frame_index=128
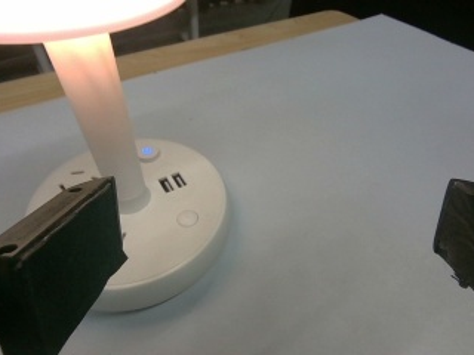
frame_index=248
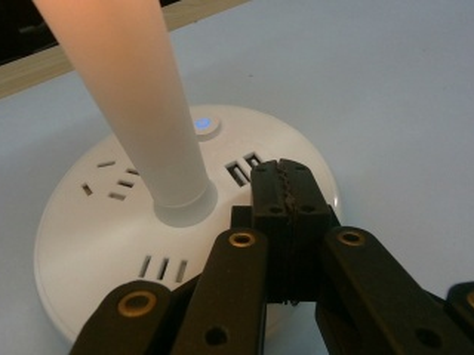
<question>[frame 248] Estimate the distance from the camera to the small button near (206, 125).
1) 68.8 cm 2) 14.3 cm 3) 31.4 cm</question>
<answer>2</answer>
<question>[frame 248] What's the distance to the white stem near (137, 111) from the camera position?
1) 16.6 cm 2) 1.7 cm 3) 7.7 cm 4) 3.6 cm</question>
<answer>3</answer>
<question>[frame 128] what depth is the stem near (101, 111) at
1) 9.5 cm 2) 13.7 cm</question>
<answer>2</answer>
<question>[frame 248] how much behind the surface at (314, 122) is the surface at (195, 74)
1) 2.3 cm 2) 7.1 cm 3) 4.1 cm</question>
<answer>3</answer>
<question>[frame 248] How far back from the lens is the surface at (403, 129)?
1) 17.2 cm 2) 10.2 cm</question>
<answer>1</answer>
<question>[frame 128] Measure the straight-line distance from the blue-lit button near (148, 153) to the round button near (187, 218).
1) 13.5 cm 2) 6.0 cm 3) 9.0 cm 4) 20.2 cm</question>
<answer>2</answer>
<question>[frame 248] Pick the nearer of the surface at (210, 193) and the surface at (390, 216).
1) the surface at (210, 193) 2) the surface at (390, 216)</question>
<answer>1</answer>
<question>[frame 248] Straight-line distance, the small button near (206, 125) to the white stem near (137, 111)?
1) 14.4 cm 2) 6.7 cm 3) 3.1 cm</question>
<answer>2</answer>
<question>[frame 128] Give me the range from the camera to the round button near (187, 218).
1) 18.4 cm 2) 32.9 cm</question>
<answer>1</answer>
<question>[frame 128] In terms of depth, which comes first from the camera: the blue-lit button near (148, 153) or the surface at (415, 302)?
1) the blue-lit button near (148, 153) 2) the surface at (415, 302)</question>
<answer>2</answer>
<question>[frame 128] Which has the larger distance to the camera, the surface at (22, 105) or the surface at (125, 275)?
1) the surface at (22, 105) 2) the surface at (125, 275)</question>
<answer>1</answer>
